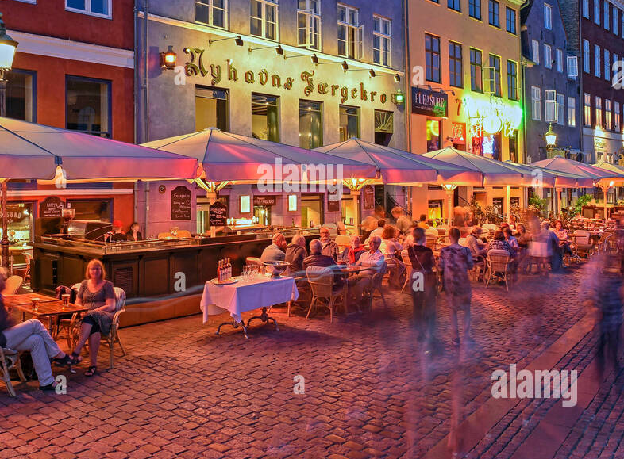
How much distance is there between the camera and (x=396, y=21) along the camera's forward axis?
2573 cm

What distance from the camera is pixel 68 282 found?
11.2 meters

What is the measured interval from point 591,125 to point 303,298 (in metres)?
38.5

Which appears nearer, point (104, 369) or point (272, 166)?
point (104, 369)

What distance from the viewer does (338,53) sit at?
2308 cm

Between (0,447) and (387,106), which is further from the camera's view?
(387,106)

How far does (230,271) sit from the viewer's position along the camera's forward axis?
10.1 meters

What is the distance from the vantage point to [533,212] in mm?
18347

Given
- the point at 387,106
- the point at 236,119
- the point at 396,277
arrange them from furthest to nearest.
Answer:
the point at 387,106, the point at 236,119, the point at 396,277

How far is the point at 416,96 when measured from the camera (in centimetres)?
2646

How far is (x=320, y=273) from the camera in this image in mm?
11049

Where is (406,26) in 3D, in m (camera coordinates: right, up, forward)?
(4.02, 8.72, 26.16)

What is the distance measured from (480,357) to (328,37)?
54.4 ft

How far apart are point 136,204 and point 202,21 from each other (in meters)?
6.01

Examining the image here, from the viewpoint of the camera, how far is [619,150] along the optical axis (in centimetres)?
4802

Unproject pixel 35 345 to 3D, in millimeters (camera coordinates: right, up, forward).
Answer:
(-3286, -1373, 7238)

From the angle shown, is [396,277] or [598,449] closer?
[598,449]

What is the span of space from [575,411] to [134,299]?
7242mm

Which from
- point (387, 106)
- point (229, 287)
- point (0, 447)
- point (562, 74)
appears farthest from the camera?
point (562, 74)

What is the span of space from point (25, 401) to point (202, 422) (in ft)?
7.16

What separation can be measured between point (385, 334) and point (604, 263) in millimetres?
3754

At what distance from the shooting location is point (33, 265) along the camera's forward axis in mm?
12378

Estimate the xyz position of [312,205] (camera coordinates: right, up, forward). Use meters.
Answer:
(0.00, 0.88, 22.47)
